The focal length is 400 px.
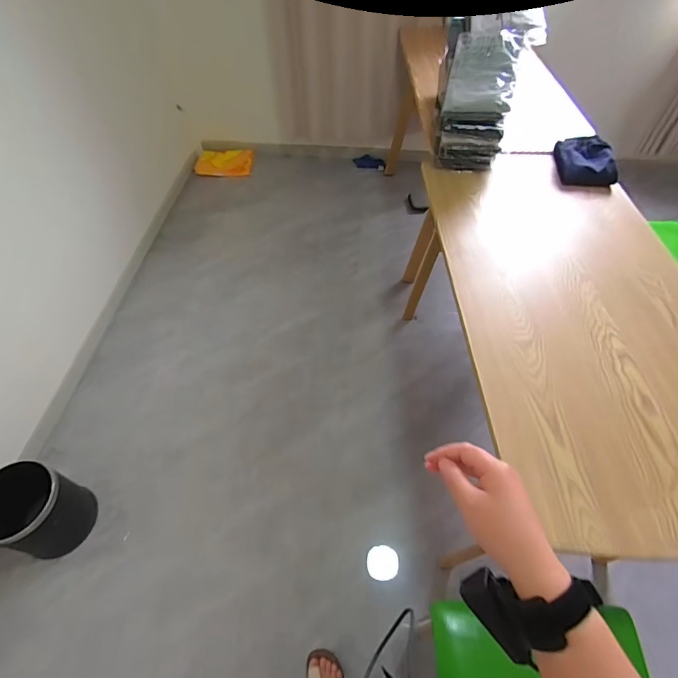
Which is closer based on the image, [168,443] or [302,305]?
[168,443]

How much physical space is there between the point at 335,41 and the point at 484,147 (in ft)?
4.817

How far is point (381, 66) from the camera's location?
223.3 cm

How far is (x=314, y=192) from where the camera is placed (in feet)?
8.343

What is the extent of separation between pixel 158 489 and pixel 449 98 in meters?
1.552

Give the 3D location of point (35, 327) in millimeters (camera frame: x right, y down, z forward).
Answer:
(-1144, -43, 1527)

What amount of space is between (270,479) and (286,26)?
2.243 meters

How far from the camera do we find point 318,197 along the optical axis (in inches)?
98.83

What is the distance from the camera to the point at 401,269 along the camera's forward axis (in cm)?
209.1

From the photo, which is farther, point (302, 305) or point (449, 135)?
point (302, 305)

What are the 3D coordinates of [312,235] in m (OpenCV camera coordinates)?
(-0.150, -0.579, 2.269)

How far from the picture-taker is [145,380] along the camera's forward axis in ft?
5.456

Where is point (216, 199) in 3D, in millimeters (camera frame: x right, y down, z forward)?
(-749, -851, 2468)

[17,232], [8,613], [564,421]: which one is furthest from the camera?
[17,232]

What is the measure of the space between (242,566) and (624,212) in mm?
1553

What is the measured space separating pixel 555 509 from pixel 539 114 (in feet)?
4.648

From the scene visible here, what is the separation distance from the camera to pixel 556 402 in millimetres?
794

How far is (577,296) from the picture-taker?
3.175 ft

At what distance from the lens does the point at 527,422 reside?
76.3 centimetres

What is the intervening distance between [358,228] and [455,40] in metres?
1.139

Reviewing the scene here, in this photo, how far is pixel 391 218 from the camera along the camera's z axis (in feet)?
7.669

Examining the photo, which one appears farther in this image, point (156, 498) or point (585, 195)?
point (156, 498)

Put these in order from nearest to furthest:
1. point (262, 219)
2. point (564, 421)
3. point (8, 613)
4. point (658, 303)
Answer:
1. point (564, 421)
2. point (658, 303)
3. point (8, 613)
4. point (262, 219)
